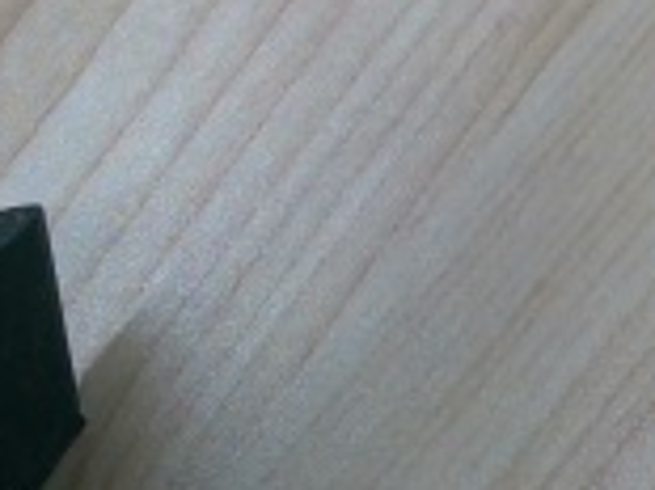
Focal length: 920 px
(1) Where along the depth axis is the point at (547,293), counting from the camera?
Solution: Approx. 9.8 cm
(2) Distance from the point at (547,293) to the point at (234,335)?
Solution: Approx. 3.4 cm
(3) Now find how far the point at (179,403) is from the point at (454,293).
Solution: Approx. 3.1 cm
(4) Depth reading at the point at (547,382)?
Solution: Approx. 9.4 cm
